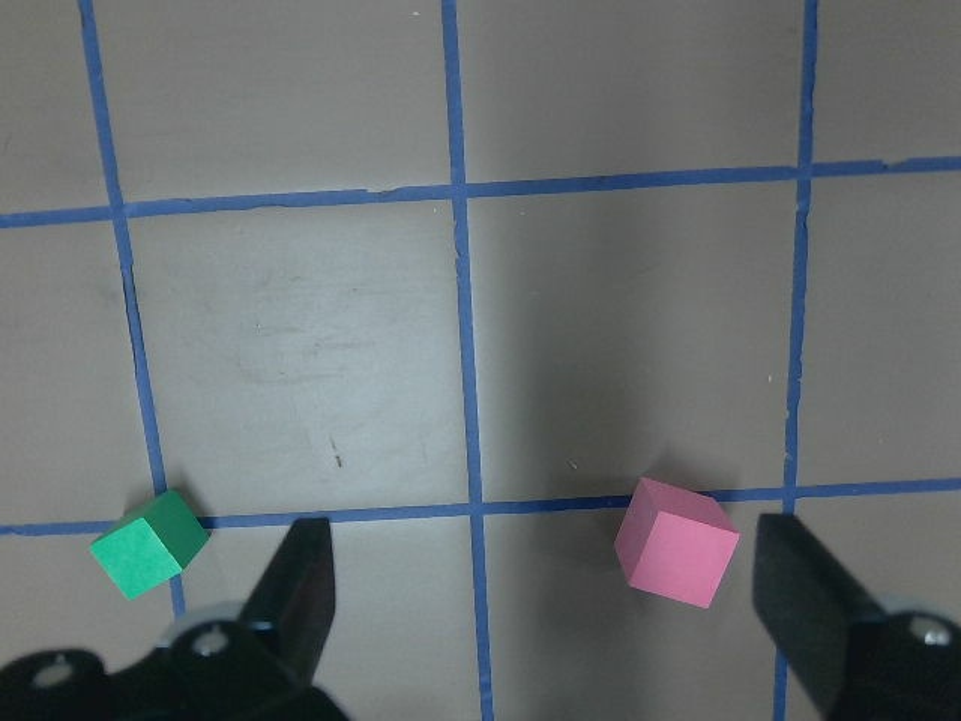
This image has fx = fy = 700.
If someone accidentally deleted half the image and the green cube at column 152, row 544 survived, which half went, right or left?
right
In a left-right flipped copy of this picture, which side would the pink cube at column 676, row 541 be on relative to the green cube at column 152, row 544, left or right?
left
Would shoving the pink cube at column 676, row 541 rightward bring it closer to the middle of the picture?
no
